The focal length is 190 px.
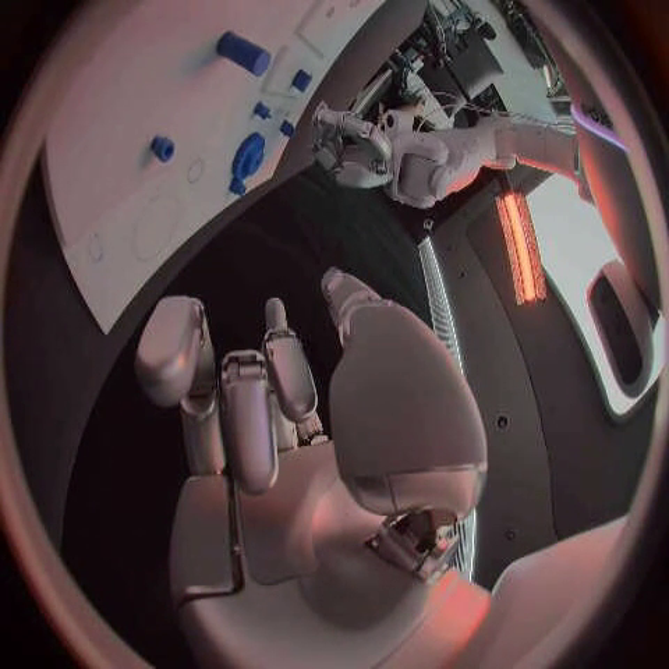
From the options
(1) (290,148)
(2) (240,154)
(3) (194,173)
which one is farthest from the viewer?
(1) (290,148)

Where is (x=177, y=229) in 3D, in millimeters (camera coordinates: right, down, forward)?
(-183, -101, 171)

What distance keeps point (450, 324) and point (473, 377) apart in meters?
0.528

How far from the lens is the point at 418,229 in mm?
2525

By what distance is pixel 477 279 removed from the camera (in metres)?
1.592

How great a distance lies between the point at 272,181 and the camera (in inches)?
15.78

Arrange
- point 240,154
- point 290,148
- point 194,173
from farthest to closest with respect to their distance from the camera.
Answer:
point 290,148 → point 240,154 → point 194,173

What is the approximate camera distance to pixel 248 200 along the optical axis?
13.41 inches

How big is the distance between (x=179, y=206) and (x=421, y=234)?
3.072 metres

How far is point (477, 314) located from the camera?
57.82 inches

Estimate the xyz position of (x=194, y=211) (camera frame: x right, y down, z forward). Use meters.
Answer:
(-0.170, -0.124, 0.184)

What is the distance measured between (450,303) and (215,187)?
221.4 cm

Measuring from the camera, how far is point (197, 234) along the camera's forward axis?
0.758 feet

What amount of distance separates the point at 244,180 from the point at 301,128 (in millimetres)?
185

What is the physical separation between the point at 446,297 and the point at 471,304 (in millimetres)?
361

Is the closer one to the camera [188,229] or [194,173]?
[194,173]

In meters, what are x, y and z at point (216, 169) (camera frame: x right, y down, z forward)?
(-0.139, -0.163, 0.175)

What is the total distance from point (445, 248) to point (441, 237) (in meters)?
0.271

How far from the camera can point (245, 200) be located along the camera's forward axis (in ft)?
1.077

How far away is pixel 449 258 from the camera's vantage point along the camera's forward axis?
2095 millimetres

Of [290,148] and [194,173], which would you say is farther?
[290,148]

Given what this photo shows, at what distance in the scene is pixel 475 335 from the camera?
1.414m
